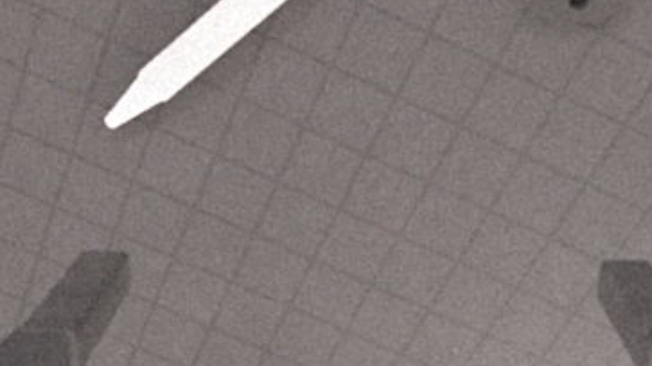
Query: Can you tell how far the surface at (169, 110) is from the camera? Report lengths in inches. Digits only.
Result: 7.2
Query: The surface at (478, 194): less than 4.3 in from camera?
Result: No
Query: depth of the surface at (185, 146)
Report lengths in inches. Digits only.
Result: 7.4
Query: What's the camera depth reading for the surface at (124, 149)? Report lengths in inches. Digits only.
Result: 7.5
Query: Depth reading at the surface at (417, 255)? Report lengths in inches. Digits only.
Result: 7.6
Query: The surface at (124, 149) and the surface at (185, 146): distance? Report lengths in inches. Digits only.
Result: 0.6
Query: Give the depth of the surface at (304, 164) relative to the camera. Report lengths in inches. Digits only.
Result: 7.3
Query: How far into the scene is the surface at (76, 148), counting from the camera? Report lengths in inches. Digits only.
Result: 7.5
